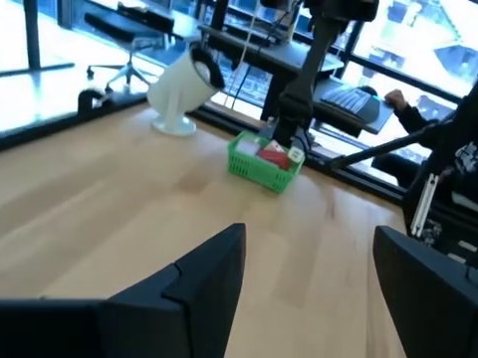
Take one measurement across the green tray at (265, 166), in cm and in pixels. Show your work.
Actual size ≈ 15.0 cm
Edges: (228, 147), (295, 175)
Apparent size = √((295 − 228)² + (175 − 147)²) = 73 px
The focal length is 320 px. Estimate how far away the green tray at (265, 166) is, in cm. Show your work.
Distance = focal length × actual size / apparent size = 320 × 15.0 / 73 = 65.8 cm
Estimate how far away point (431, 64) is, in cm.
318.0
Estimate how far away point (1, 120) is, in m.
1.971
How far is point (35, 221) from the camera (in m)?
0.422
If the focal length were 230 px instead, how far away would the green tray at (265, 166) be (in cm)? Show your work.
Distance = focal length × actual size / apparent size = 230 × 15.0 / 73 = 47.3 cm
